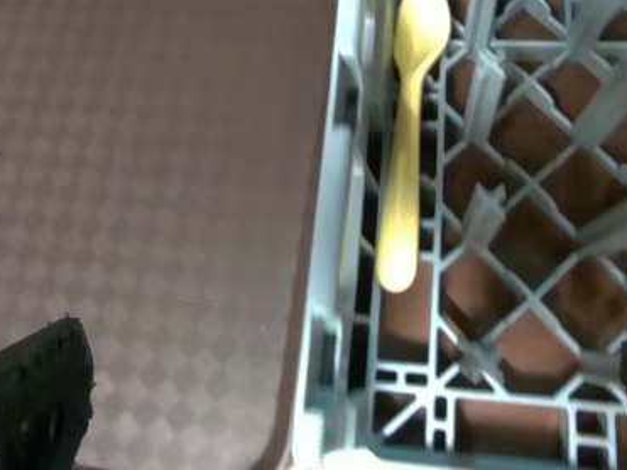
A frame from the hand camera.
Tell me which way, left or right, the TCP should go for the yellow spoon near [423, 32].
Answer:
right
